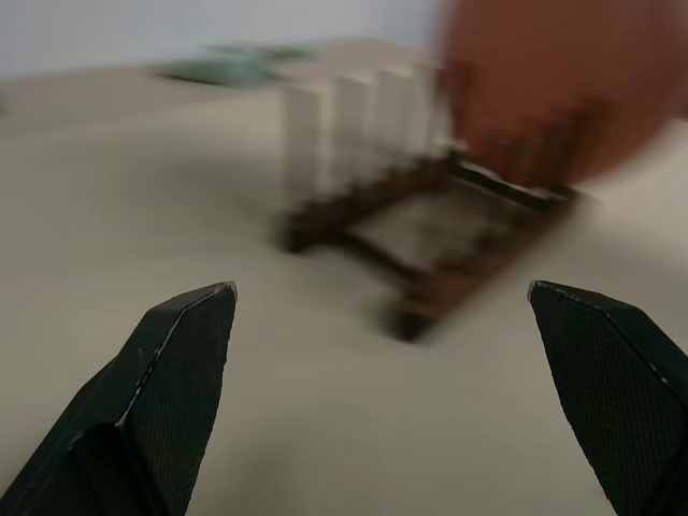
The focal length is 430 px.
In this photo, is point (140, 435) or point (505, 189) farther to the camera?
point (505, 189)

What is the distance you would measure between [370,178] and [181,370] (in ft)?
0.980

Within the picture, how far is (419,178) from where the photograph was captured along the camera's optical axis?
1.124ft

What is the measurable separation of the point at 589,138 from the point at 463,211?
0.096 metres

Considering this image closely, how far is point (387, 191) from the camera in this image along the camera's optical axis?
1.039 ft

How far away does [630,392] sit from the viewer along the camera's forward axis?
67 mm

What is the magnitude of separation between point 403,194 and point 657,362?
272 mm

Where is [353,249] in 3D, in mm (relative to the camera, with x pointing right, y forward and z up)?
(5, 270, 6)

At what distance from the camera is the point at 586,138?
27.5 centimetres

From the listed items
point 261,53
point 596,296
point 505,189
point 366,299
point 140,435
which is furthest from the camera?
point 261,53

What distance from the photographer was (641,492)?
0.211 feet

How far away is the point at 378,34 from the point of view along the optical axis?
2.734 ft

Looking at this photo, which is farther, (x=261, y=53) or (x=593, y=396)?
(x=261, y=53)

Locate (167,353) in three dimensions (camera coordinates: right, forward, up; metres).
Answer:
(-0.028, 0.067, -0.015)

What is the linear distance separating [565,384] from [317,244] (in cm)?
19.9

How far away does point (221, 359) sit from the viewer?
9.0 cm

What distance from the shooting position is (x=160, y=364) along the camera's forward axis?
6.5cm

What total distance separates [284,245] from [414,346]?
4.19 inches

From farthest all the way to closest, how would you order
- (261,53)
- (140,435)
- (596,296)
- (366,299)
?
(261,53) > (366,299) > (596,296) > (140,435)

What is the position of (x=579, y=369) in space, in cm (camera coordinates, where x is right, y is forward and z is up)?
(4.6, 8.2, -2.1)

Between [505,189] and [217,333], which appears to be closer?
[217,333]

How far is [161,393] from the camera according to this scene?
0.212 feet
